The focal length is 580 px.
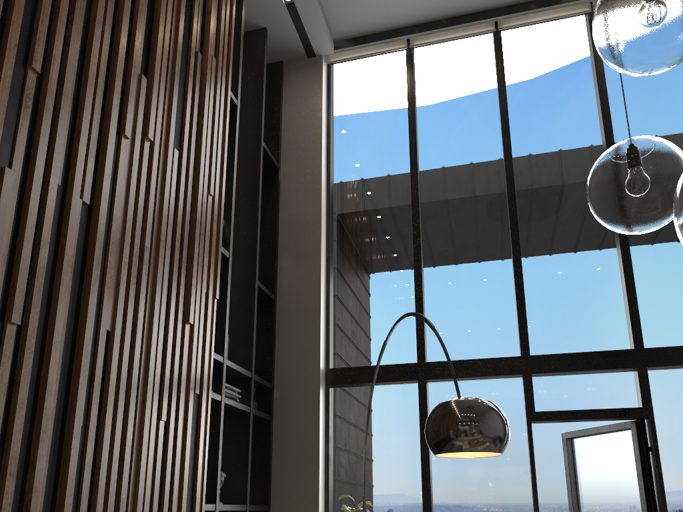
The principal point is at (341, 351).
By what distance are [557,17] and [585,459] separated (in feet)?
13.4

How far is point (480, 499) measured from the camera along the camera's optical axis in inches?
185

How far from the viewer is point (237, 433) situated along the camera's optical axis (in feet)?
15.0

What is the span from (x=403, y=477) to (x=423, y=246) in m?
2.10

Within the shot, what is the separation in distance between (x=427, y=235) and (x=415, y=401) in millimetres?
1565

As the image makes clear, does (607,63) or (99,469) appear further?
(99,469)

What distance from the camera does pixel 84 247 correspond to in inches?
102

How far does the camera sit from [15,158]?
2222mm

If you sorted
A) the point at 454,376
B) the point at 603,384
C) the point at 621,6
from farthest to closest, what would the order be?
the point at 603,384 > the point at 454,376 > the point at 621,6

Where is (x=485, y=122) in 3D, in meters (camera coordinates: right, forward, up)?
(1.37, 5.56, 2.18)

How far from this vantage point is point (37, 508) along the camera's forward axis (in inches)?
85.7

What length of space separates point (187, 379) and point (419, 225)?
2.86m

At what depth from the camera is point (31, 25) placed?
7.78 ft

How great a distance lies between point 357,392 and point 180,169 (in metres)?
2.52

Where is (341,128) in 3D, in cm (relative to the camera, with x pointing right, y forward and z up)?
(0, 596, 227)

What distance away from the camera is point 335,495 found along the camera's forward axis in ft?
16.4

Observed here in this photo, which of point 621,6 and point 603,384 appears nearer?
point 621,6

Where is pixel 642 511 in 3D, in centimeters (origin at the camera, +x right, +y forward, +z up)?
(226, 438, -120)

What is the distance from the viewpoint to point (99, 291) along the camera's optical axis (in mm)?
2669

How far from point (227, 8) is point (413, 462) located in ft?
12.4

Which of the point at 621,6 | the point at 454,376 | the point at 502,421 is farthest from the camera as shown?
the point at 454,376

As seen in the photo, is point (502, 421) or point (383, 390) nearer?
point (502, 421)

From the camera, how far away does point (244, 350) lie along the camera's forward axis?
474 cm
